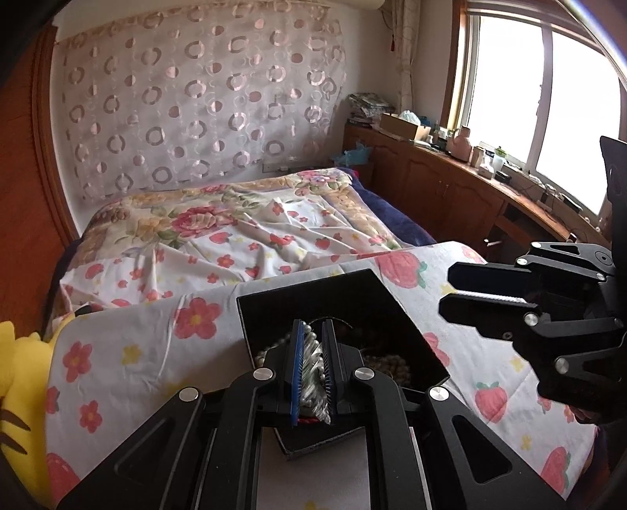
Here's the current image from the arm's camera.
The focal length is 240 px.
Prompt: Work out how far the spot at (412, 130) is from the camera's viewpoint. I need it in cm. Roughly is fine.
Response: Depth: 137cm.

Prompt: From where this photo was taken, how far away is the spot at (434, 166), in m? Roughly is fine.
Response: Its depth is about 1.27m.

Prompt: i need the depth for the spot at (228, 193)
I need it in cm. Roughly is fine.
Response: Somewhere near 106cm.

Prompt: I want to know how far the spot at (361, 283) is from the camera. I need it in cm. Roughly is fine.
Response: Somewhere near 22cm.

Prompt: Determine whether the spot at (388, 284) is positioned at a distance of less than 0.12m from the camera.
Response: no

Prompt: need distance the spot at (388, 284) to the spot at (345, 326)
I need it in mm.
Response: ~107mm

